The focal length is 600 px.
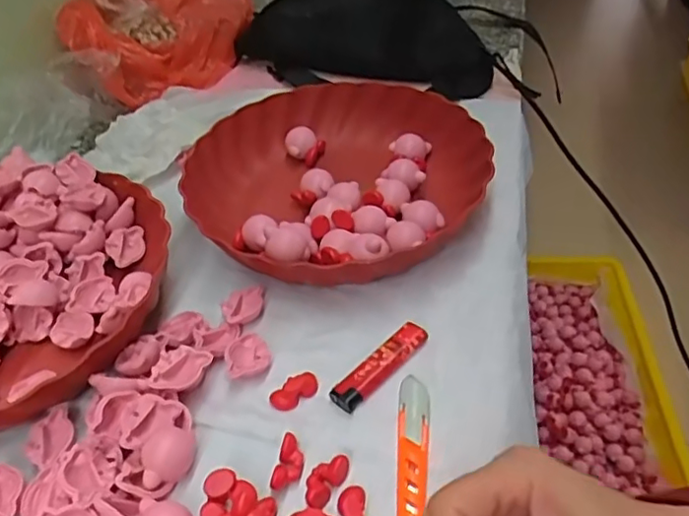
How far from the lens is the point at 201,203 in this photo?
490 mm

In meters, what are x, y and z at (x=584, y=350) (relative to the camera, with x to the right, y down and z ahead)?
(0.469, 0.180, 1.178)

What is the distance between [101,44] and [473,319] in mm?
478

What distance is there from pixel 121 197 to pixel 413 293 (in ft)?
0.831

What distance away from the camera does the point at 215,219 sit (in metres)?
0.492

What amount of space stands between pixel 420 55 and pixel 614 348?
0.806 m

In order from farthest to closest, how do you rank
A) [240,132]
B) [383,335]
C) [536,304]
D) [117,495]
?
[536,304], [240,132], [383,335], [117,495]

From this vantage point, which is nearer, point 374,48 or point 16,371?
point 16,371

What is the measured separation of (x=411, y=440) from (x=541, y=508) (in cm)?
10.8

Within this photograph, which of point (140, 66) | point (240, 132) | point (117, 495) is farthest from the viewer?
point (140, 66)

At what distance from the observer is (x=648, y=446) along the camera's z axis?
3.407ft

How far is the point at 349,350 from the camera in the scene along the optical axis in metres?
0.400

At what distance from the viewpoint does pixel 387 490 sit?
329mm

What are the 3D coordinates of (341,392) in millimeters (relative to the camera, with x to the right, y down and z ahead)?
(-2, 82, 369)

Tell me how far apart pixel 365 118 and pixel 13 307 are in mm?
332

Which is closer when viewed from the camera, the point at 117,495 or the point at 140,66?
the point at 117,495

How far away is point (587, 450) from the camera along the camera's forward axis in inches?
40.36

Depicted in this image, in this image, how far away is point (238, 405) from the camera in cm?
37.6

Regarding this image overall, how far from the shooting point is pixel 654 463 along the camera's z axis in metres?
1.025

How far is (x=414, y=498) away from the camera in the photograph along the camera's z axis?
32.0 centimetres

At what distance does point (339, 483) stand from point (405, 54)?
495 mm

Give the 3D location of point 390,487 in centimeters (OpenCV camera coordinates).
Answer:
(2.5, 12.6, 32.9)

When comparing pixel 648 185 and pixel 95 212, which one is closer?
pixel 95 212
